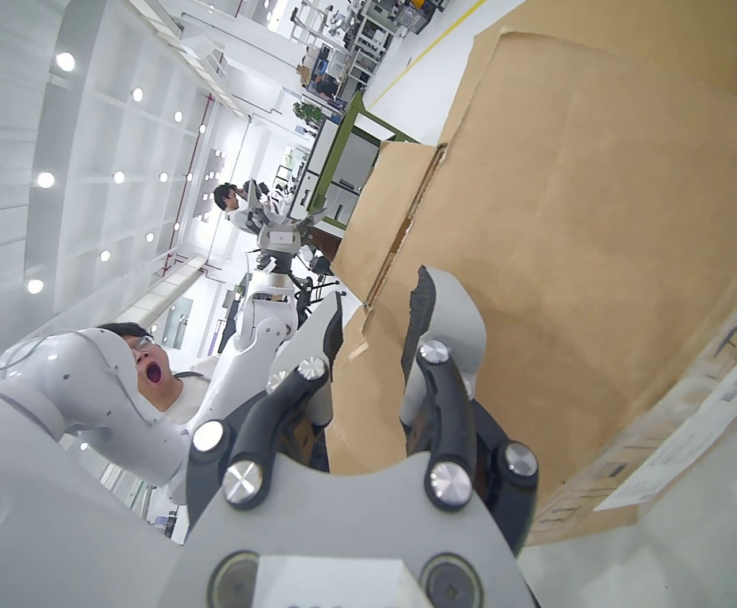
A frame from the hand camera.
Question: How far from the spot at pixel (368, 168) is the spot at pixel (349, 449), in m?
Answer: 1.911 metres

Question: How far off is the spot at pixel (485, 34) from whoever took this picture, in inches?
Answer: 10.1 inches

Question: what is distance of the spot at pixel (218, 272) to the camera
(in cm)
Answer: 689.8 centimetres

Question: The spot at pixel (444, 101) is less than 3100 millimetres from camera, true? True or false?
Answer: true

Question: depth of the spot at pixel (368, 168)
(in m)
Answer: 1.887 metres

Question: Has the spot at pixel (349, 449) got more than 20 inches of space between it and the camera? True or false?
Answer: false

